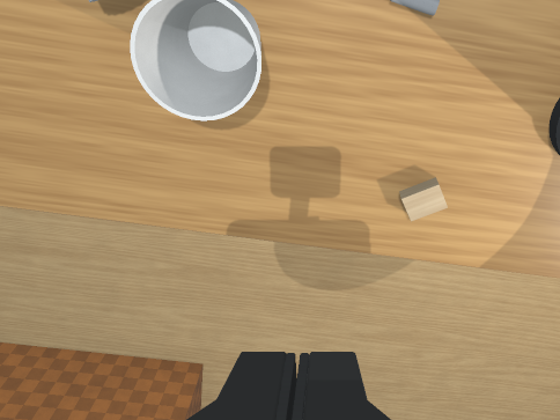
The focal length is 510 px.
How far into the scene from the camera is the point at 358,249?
0.508 m

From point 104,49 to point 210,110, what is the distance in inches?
5.14

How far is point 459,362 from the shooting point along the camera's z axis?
1.565m

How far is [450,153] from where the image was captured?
45.0cm

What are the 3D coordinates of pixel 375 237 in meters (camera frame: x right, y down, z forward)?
(0.095, 0.028, 0.499)

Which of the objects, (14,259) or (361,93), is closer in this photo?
(361,93)

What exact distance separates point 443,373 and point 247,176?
1.355 m

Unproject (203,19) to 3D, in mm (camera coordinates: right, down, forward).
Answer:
(-60, -153, 418)

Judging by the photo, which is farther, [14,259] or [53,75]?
[14,259]

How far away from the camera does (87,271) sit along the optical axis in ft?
5.028

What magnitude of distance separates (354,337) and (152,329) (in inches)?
23.95

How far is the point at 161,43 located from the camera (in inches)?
15.16

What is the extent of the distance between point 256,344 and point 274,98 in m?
1.265

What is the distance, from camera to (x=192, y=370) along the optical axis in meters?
1.627

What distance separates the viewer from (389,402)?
1.669m

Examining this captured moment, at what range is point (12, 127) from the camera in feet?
1.593
